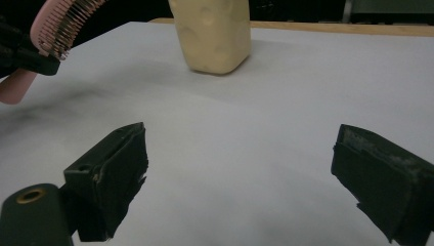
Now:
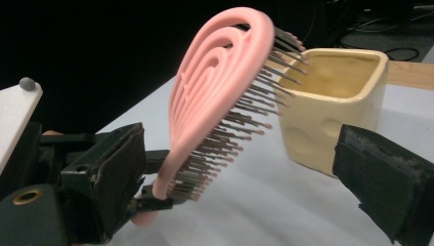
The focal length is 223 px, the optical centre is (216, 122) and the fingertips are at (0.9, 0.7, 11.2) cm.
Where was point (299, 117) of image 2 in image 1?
[185, 13]
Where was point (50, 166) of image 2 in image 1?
out of view
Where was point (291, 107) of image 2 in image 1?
[179, 4]
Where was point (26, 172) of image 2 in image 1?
out of view
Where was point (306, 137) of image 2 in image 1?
[193, 35]
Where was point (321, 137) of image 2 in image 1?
[202, 30]
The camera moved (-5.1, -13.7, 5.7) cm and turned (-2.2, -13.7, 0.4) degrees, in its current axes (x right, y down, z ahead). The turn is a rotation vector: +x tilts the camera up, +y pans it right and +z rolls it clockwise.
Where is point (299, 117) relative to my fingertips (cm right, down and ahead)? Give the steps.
Match in image 1: (185, 13)
Lens distortion: small
With the camera's turn undone = (185, 13) rotated by (2.2, 13.7, -0.4) degrees = (238, 3)
Shift in y = 3 - 117 = -114 px
Pixels from centre = 3 - 122 = -119 px
Depth = (focal length * move down - pixels from centre * move ahead) / shift = (223 * (-13.7) - (-119) * 5.7) / (-114) = (-3055.1 - (-678.3)) / (-114) = -2376.8 / (-114) = 20.8 cm
Right of the camera = (x - centre x) * depth / focal length = (299 - 216) * 20.8 / 223 = 7.7 cm
Down from the camera = (y - centre y) * depth / focal length = (117 - 122) * 20.8 / 223 = -0.5 cm
Offset = (right, down, depth) - fingertips = (7.7, -0.5, 20.8) - (0.9, 0.7, 11.2) = (6.8, -1.2, 9.6) cm
If I closed now, would that point be between the fingertips? no
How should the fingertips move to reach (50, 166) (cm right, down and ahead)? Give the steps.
Match in image 1: out of view, so can't triangulate
Estimated depth: about 14.7 cm
Right of the camera = (x - centre x) * depth / focal length = (50 - 216) * 14.7 / 223 = -10.9 cm
Down from the camera = (y - centre y) * depth / focal length = (166 - 122) * 14.7 / 223 = 2.9 cm
Offset = (right, down, depth) - fingertips = (-10.9, 2.9, 14.7) - (0.9, 0.7, 11.2) = (-11.8, 2.2, 3.5) cm
If I closed now, would that point be between the fingertips? no
